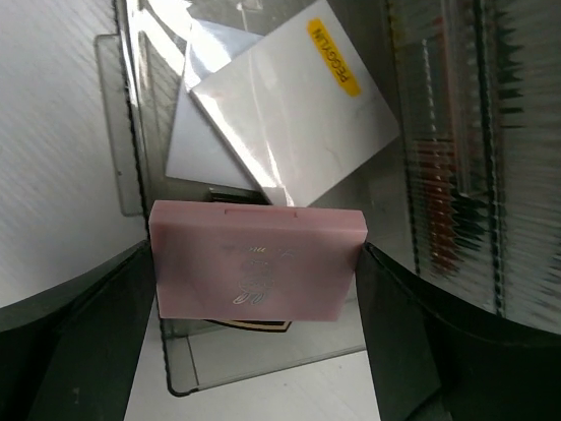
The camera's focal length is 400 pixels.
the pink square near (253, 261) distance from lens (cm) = 14
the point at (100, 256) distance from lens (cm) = 20
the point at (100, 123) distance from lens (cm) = 19
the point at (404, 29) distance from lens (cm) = 16
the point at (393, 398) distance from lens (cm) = 10
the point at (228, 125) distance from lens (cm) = 18
